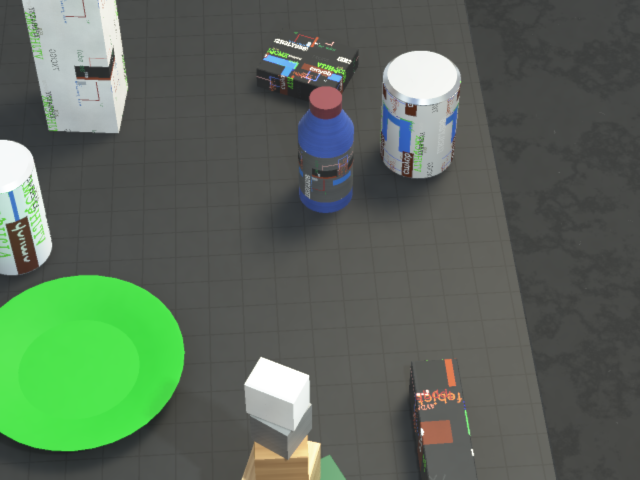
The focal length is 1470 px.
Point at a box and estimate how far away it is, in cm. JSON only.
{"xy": [305, 65], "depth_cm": 152.2}
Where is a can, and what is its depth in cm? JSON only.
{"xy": [419, 114], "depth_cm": 138.1}
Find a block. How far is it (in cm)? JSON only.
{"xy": [277, 394], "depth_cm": 106.4}
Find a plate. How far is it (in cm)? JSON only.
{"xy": [85, 362], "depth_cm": 130.8}
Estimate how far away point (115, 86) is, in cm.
146.6
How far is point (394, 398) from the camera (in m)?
1.288
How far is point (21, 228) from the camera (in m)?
1.328
